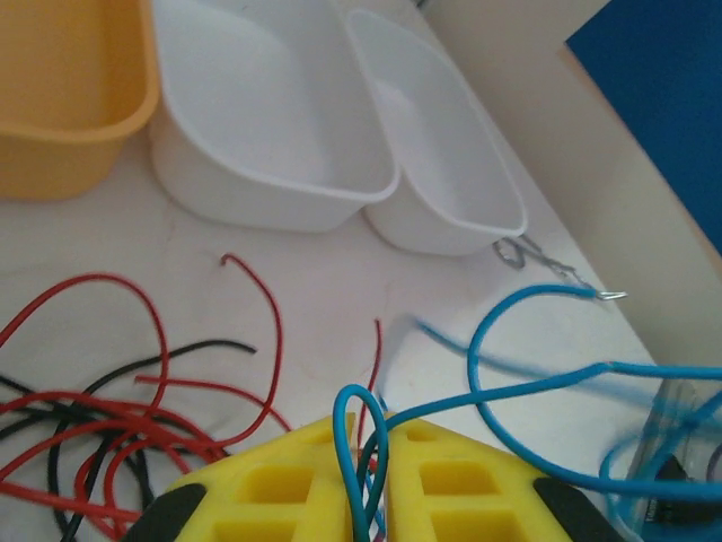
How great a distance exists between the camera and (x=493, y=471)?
0.226 ft

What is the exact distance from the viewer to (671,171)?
1.989 feet

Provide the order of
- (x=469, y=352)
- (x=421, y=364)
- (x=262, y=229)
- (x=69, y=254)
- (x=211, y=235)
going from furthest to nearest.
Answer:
(x=469, y=352), (x=421, y=364), (x=262, y=229), (x=211, y=235), (x=69, y=254)

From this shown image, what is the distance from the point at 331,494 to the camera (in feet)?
0.205

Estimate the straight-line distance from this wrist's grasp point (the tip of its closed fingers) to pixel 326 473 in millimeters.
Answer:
28

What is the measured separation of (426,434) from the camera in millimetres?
81

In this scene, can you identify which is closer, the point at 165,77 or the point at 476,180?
the point at 165,77

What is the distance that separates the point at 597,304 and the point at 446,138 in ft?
0.995

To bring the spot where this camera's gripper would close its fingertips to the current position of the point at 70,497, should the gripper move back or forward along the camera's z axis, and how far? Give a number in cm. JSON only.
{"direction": "forward", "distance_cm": 8.1}

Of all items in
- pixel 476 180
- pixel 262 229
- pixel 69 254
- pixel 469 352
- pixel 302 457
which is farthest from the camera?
pixel 476 180

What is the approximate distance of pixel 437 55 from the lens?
0.480m

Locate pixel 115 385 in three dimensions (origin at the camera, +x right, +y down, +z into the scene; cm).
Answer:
(-11.4, 5.3, 20.3)

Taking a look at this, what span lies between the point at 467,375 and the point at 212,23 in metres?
0.357

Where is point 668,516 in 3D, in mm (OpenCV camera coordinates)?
(279, 224, 400)

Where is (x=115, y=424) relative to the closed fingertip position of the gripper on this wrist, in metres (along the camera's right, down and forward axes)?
(-0.103, 0.029, 0.089)

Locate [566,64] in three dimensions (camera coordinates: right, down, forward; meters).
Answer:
(0.305, -0.305, 0.654)

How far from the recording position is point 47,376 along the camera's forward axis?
0.189m

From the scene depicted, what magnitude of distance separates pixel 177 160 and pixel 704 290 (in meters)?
0.699

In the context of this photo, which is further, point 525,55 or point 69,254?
point 525,55

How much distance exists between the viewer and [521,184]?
2.035 feet

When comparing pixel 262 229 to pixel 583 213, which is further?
pixel 583 213

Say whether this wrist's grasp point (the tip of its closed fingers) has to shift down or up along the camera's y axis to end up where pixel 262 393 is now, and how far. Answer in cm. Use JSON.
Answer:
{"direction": "down", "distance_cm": 3.3}

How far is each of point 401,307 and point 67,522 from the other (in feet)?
0.788

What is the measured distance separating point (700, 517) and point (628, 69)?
0.548 metres

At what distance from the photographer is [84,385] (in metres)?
0.196

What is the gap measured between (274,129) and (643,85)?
540mm

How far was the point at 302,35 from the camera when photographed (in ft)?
1.314
